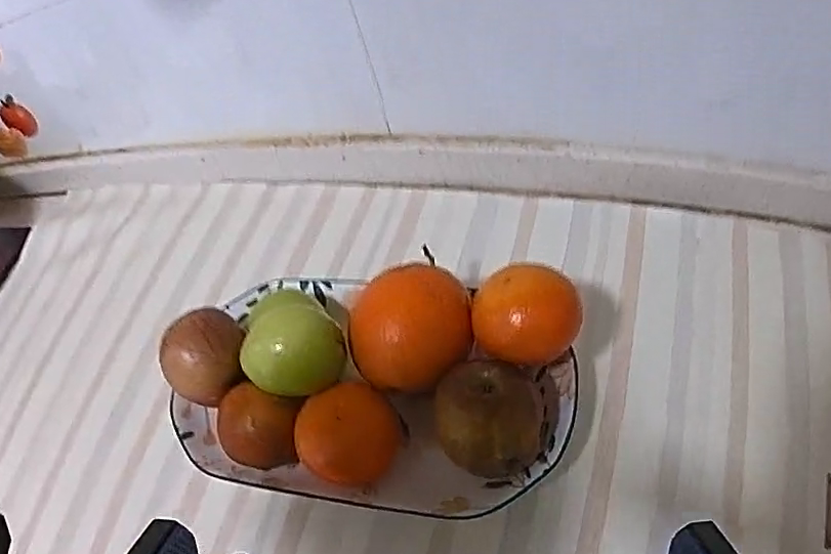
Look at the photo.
1. To move the patterned plate @ column 542, row 477 away from the middle of the image, do I slide it right or left?
right
2. Is there more horizontal room between the patterned plate @ column 542, row 477 and the left edge of the photo than between it and the right edge?
yes
